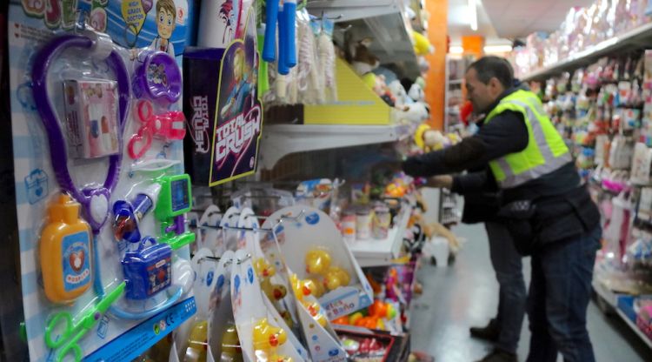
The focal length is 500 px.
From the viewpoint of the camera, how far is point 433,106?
656 centimetres

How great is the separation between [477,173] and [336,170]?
2.87ft

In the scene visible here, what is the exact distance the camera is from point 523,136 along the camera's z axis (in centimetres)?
229

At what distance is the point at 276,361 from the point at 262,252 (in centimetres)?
31

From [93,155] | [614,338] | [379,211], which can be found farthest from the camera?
[614,338]

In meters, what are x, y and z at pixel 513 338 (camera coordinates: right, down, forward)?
(1.10, 0.92, 2.95)

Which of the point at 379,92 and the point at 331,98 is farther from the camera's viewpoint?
the point at 379,92

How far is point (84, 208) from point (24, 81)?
0.45ft

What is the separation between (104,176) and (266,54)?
1.78 feet

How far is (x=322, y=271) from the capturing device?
142cm

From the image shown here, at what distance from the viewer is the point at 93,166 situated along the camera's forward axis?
538mm

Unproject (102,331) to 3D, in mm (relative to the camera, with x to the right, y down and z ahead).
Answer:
(-249, 167, 559)

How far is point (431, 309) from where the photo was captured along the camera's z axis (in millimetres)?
3697

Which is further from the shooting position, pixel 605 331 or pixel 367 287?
pixel 605 331

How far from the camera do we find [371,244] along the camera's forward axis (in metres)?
2.01

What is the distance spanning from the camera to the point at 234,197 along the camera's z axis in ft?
4.08

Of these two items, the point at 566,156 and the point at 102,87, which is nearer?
the point at 102,87

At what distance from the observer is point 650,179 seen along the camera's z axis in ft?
10.0

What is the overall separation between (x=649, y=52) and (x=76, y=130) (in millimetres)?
3527

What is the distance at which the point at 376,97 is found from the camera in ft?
6.09

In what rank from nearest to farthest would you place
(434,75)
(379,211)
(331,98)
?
(331,98)
(379,211)
(434,75)

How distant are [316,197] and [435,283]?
118 inches

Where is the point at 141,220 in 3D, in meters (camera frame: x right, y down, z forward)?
(-0.22, 0.05, 0.61)
